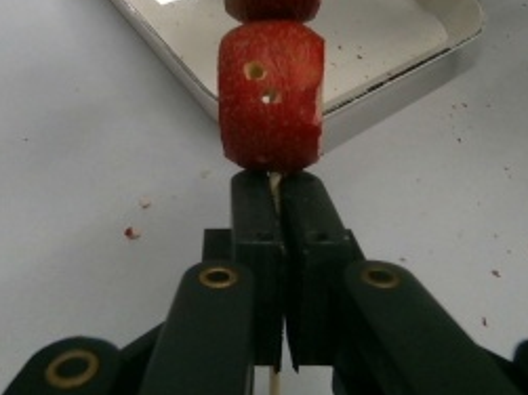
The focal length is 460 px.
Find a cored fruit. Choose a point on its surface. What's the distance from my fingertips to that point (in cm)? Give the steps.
Where the fingertips would meet: pixel (264, 209), depth ≈ 11.4 cm
Cored fruit: pixel (270, 49), depth ≈ 8.6 cm
Ahead = object depth − fingertip depth = 8.6 − 11.4 = -2.8 cm
Right of the fingertips ≈ -0.1 cm
Down from the fingertips ≈ -3.2 cm
Total distance = √(ahead² + right² + down²) = √((-2.8)² + (-0.1)² + (-3.2)²) = 4.3 cm
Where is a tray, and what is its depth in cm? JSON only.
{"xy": [400, 15], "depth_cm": 21.8}
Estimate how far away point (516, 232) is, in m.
0.161
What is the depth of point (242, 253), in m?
0.076
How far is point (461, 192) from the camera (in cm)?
16.7
